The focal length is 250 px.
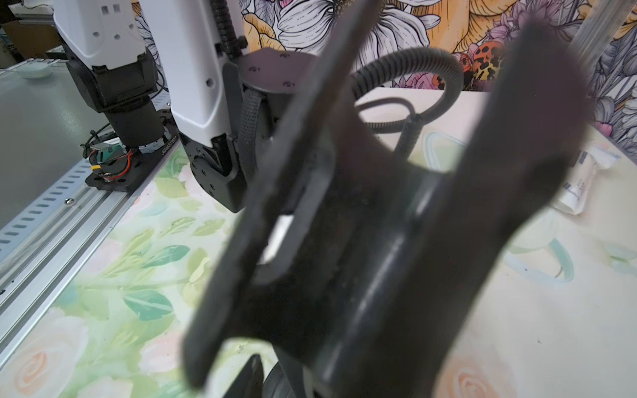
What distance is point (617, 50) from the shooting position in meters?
0.465

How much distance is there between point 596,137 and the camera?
44.6 cm

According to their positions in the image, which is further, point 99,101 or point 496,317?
point 99,101

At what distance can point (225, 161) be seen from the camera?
0.209 metres

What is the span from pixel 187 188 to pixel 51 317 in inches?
7.03

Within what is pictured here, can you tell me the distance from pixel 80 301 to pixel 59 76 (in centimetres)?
63.8

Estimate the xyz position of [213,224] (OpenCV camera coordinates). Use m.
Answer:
(-0.126, 0.029, 0.304)

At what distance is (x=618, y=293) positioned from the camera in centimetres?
24.5

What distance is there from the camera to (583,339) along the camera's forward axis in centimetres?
21.6

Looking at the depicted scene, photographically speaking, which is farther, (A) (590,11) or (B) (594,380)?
(A) (590,11)

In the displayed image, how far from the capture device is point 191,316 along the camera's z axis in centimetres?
22.8

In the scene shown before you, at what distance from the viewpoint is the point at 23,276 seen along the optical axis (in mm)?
258

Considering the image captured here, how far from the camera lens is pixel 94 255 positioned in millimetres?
274

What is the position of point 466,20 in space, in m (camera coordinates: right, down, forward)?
(0.285, -0.317, 0.513)

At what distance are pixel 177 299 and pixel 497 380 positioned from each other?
0.288 m

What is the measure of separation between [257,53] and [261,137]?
6.0 cm

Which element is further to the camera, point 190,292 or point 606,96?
point 606,96

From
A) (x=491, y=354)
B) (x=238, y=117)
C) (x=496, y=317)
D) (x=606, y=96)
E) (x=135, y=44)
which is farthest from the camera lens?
(x=606, y=96)

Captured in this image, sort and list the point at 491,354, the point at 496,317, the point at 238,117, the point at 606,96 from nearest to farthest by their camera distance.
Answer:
the point at 238,117, the point at 491,354, the point at 496,317, the point at 606,96

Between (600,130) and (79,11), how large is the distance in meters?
0.772

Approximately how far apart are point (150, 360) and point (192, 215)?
0.504 ft

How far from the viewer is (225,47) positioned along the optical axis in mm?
177

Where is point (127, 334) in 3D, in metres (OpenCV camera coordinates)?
(-0.170, 0.113, 0.217)
